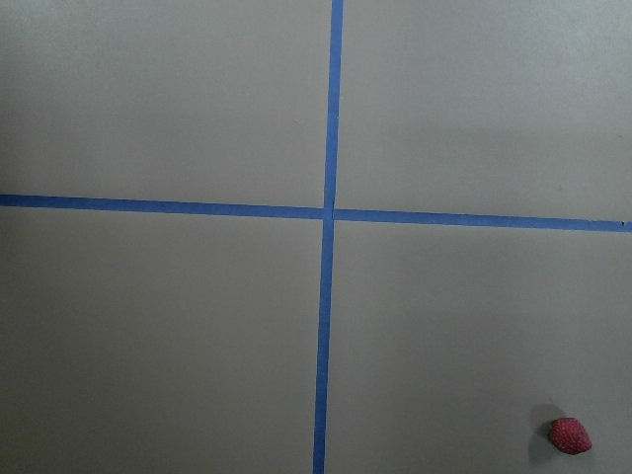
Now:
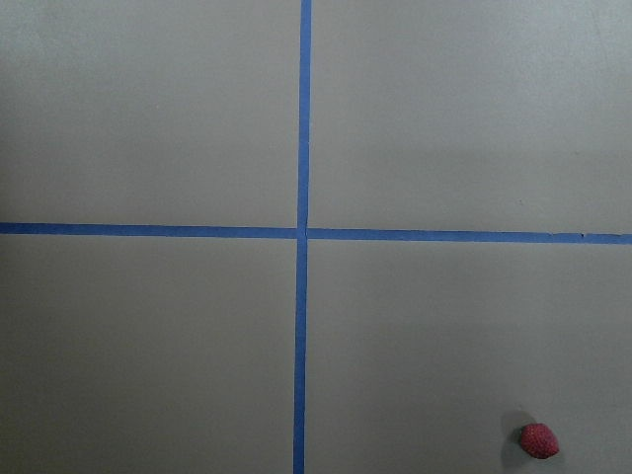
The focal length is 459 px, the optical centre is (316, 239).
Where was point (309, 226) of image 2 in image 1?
[336, 207]
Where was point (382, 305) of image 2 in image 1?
[411, 292]
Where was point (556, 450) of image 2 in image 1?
[588, 446]
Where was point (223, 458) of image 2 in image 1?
[241, 447]
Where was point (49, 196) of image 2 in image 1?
[60, 167]
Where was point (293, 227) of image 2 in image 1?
[320, 207]
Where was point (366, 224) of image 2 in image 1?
[397, 206]
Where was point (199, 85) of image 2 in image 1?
[222, 51]
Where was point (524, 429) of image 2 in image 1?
[555, 423]
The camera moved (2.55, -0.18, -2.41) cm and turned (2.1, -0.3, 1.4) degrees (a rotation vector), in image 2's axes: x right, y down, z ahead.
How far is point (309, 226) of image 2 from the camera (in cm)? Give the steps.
Same point in image 1: (336, 207)
Lens distortion: small
With the camera's turn undone = (336, 207) rotated by (-2.1, 0.3, -1.4) degrees = (338, 223)
Parallax in x = 338 - 309 = 29 px
Pixels from centre = 338 - 316 = 22 px
Depth = (focal length × move right - pixels from centre × move ahead) / parallax = (459 × 2.55 - 22 × (-2.41)) / 29 = (1170.45 - (-53.02)) / 29 = 1223.47 / 29 = 42.2 cm
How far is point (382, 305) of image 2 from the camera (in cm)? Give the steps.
Same point in image 1: (411, 292)
Lens distortion: small
With the camera's turn undone = (411, 292) rotated by (-2.1, 0.3, -1.4) degrees = (415, 307)
Parallax in x = 415 - 382 = 33 px
Pixels from centre = 415 - 316 = 99 px
Depth = (focal length × move right - pixels from centre × move ahead) / parallax = (459 × 2.55 - 99 × (-2.41)) / 33 = (1170.45 - (-238.59)) / 33 = 1409.04 / 33 = 42.7 cm
